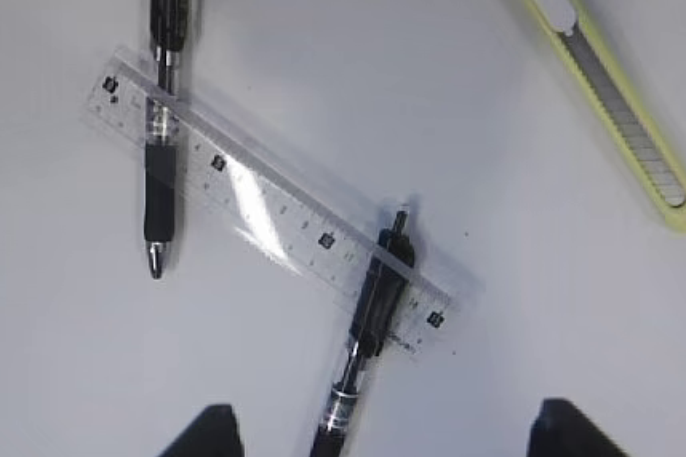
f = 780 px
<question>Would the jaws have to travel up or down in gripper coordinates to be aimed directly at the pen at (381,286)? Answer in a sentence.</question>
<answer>Shift down.</answer>
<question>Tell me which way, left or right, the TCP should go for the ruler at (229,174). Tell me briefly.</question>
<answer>Should be left.</answer>
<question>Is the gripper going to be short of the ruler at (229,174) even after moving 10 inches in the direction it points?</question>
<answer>No</answer>
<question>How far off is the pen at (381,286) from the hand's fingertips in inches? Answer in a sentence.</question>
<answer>The gap is 6.7 inches.</answer>
